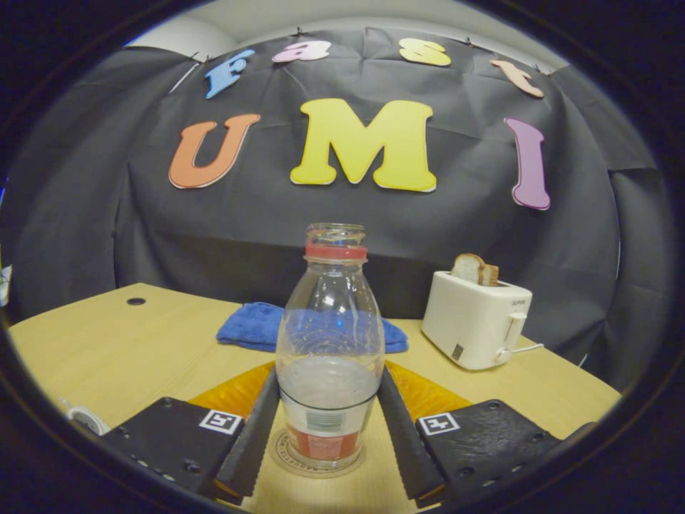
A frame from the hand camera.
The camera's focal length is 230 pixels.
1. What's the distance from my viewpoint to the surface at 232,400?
7.7 cm
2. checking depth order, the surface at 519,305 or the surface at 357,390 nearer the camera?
the surface at 357,390
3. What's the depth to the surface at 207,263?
59.4 cm
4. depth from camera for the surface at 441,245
52.3 cm
